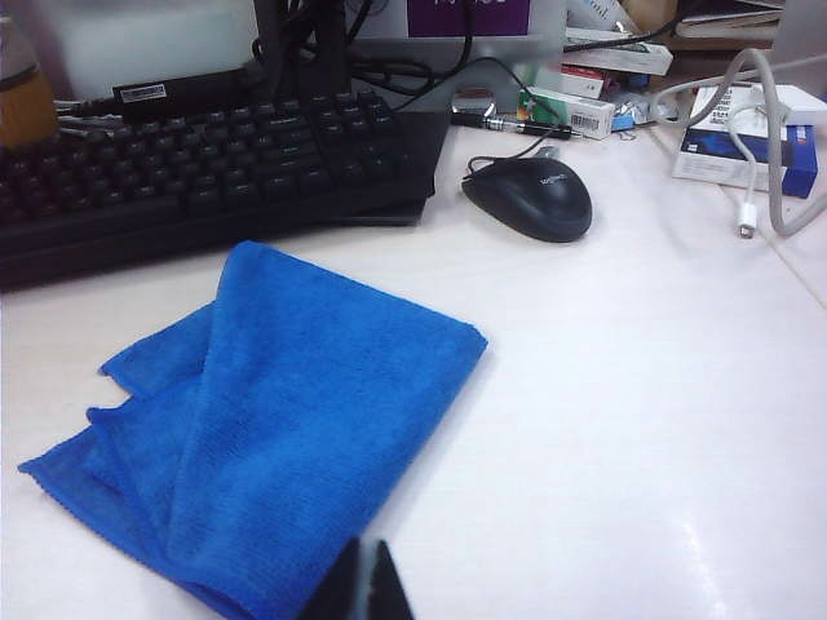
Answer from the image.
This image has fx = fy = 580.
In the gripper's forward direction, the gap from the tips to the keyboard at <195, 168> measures 33.3cm.
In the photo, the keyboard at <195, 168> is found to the left of the gripper.
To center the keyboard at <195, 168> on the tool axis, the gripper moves 15.0cm left and 3.0cm down.
